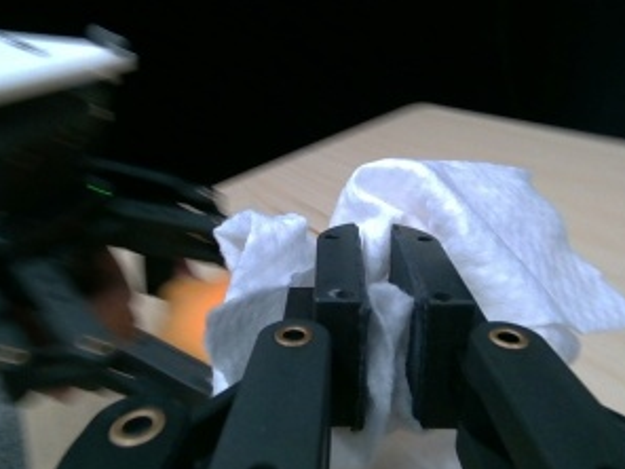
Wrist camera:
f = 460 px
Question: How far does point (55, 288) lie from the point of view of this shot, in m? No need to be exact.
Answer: The depth is 0.15 metres.

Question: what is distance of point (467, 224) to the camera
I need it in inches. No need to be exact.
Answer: That's 4 inches.

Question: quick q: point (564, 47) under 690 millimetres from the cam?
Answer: No

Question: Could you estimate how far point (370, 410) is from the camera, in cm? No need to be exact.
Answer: Point (370, 410) sits about 8 centimetres away.

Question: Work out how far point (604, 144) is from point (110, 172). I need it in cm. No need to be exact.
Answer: Roughly 51 centimetres.

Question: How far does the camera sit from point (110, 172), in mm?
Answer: Maybe 199 millimetres.

